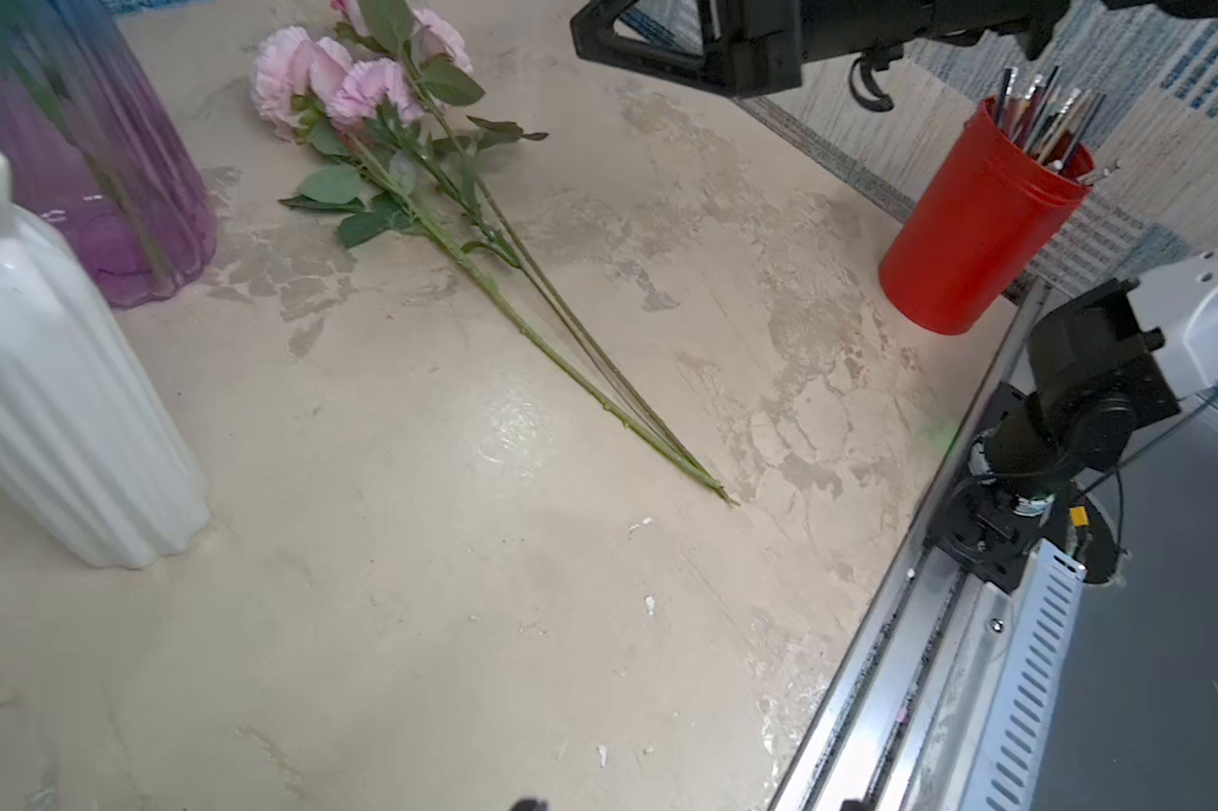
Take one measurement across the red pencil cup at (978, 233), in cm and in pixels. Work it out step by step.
Actual size ≈ 10.2 cm
Edges: (928, 188), (1020, 271)
Size in pixels = √((1020 − 928)² + (271 − 188)²) = 124 px
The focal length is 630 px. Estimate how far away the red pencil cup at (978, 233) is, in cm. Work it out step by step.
Depth = focal length × actual size / size in pixels = 630 × 10.2 / 124 = 51.8 cm
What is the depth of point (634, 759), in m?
0.32
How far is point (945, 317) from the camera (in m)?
0.57
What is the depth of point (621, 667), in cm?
34.0
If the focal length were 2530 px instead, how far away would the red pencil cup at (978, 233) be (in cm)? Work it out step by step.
Depth = focal length × actual size / size in pixels = 2530 × 10.2 / 124 = 208.1 cm
